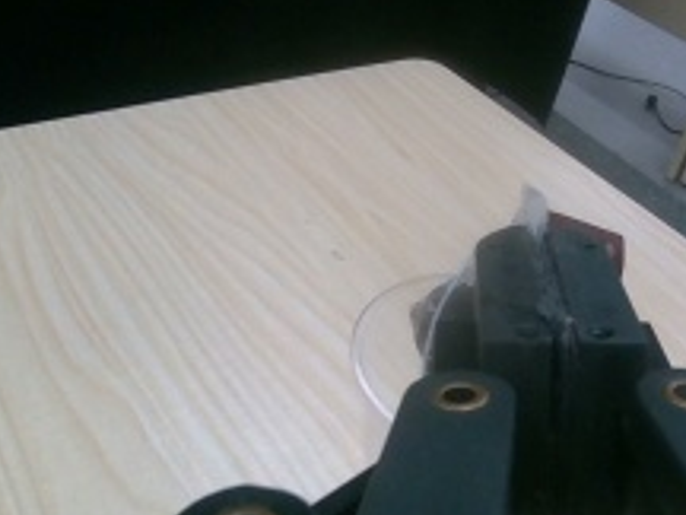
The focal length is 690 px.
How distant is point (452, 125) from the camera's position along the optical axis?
496 mm

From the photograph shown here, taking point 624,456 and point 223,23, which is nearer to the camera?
point 624,456

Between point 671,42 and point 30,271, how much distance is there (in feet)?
7.200

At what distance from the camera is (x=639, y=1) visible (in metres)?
1.537

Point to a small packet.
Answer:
[535, 208]

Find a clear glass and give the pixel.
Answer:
(385, 335)

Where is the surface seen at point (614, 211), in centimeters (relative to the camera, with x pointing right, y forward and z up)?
(17.9, 43.1, 3.0)

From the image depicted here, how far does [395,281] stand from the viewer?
0.368m

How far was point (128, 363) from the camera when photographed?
319 millimetres

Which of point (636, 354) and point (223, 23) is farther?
point (223, 23)

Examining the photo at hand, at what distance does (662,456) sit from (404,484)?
25 mm

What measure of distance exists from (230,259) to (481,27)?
0.917m

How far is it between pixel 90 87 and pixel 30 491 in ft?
2.046

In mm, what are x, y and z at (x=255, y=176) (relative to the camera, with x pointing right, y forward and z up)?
(-50, 429, 49)

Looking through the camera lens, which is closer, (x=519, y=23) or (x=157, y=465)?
(x=157, y=465)

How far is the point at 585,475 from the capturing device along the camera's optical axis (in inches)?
3.11

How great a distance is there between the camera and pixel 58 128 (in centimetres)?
45.1

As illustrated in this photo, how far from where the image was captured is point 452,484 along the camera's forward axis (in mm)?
60

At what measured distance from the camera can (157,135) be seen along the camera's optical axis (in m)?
0.453
